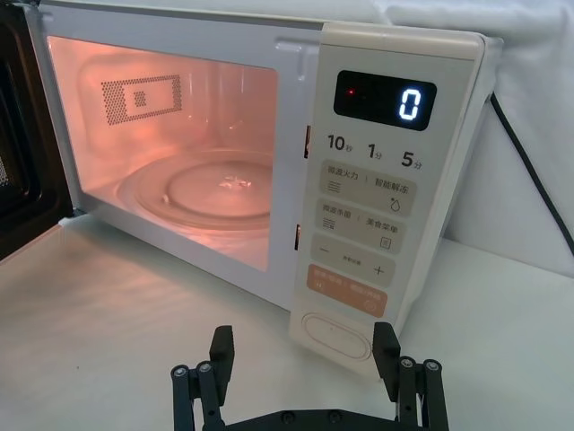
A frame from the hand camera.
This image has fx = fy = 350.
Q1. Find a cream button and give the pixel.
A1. 337,334

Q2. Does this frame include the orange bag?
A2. no

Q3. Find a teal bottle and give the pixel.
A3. not in the image

